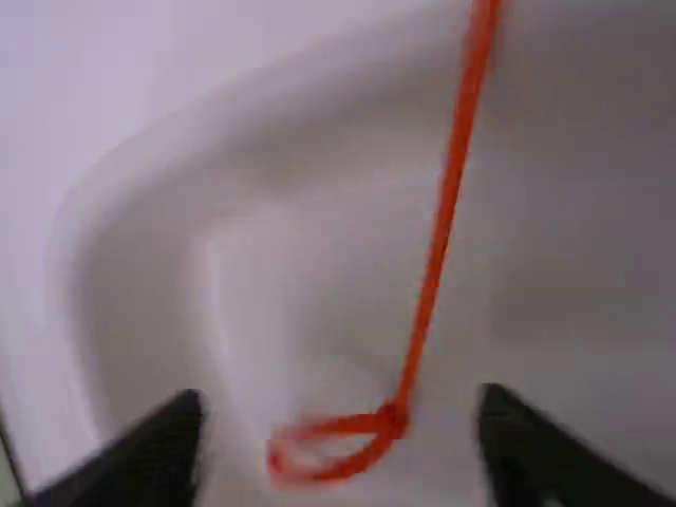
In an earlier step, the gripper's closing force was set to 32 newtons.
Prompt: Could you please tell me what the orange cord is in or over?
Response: The orange cord is in or over a white container with a rounded corner.

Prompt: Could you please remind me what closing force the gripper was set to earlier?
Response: 32 newtons.

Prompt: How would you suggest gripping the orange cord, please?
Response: Pinch it gently, near the knot.

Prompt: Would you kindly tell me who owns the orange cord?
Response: Sorry, the photo can't tell me that.

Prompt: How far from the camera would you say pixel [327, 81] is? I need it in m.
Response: 0.118

